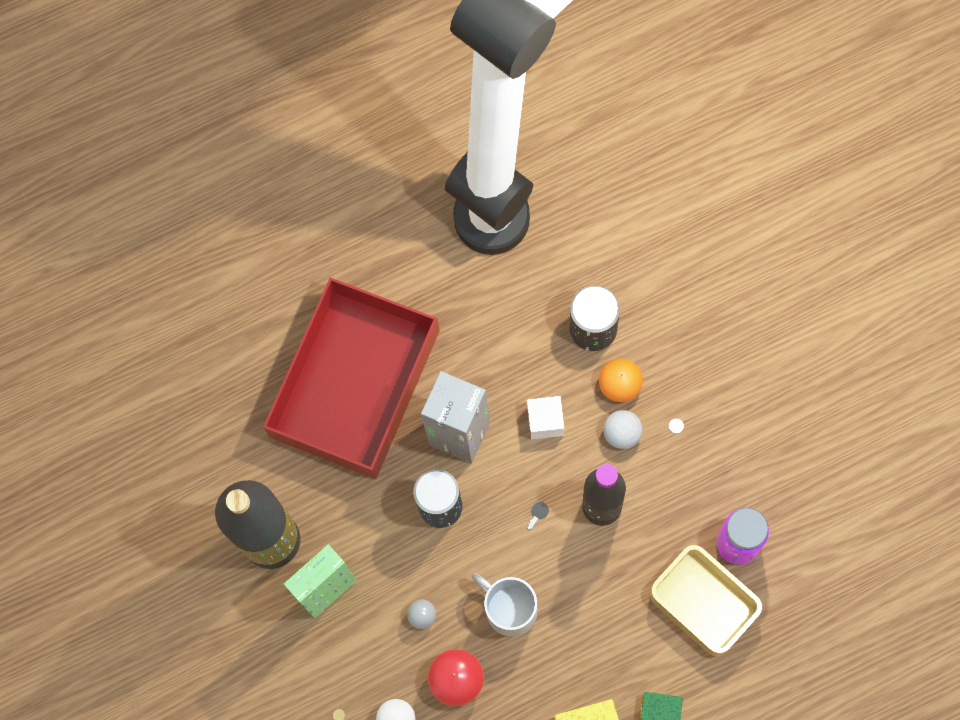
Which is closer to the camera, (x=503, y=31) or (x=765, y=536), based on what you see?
(x=503, y=31)

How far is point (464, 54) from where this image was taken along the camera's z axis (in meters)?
2.91

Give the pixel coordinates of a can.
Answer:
(438, 498)

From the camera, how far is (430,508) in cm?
258.8

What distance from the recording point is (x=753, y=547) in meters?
2.54

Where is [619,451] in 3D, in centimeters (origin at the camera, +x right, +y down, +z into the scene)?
(21.2, 13.9, 272.4)

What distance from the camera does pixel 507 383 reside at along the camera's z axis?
2760 mm

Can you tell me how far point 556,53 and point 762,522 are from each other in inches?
33.65

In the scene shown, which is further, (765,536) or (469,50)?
(469,50)

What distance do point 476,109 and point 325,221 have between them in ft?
1.63

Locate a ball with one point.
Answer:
[421, 614]

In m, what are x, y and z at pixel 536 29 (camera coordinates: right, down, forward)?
(0.070, -0.407, 2.209)

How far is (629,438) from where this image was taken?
2.68m

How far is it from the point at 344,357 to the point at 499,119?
0.54 meters

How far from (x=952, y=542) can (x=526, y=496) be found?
638 mm

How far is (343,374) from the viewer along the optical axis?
2.77m

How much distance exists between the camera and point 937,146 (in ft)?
9.31

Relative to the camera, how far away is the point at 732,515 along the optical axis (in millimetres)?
2557

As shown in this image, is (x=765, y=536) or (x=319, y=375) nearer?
(x=765, y=536)
